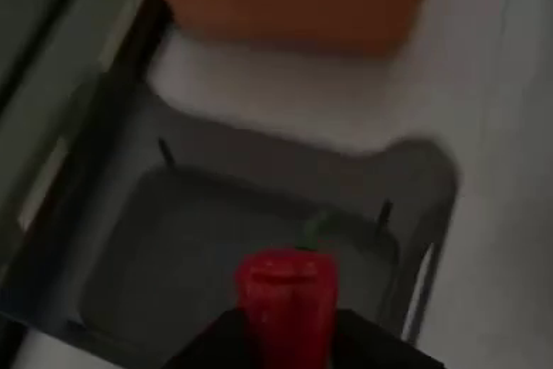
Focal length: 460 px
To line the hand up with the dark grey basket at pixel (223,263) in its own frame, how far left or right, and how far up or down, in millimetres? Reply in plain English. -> It's 29 mm left and 50 mm down.
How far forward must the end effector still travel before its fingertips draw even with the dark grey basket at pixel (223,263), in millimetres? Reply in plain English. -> 175 mm or so.
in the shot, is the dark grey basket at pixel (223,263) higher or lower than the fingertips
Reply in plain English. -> In the shot, the dark grey basket at pixel (223,263) appears higher than the fingertips.
